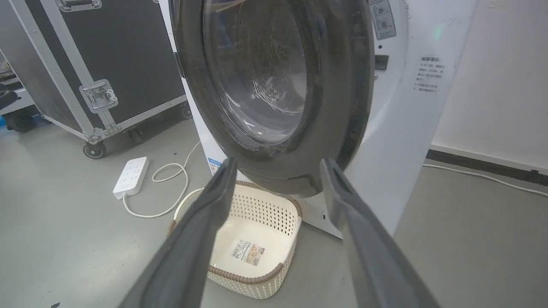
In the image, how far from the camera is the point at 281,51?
0.42 metres

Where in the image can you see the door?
(342, 85)

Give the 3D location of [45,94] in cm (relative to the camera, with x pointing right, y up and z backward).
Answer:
(-108.6, 28.1, -94.2)

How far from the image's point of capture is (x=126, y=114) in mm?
1048

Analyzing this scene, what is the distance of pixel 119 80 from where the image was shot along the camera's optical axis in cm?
97.6

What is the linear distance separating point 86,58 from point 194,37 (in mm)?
728

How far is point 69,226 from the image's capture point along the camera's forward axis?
732 mm

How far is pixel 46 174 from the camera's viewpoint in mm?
1037

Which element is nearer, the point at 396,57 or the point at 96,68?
the point at 396,57

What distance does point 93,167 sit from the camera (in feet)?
3.42

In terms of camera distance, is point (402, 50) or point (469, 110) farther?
point (469, 110)

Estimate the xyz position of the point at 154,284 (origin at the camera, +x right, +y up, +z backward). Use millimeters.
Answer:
(-30, -34, -53)

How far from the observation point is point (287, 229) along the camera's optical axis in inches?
23.49

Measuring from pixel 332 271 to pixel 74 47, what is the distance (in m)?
1.23

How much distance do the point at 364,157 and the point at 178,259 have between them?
1.289 ft

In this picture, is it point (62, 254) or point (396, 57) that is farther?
point (62, 254)

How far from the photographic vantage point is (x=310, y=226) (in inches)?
25.31

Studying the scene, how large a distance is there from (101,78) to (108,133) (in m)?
0.26
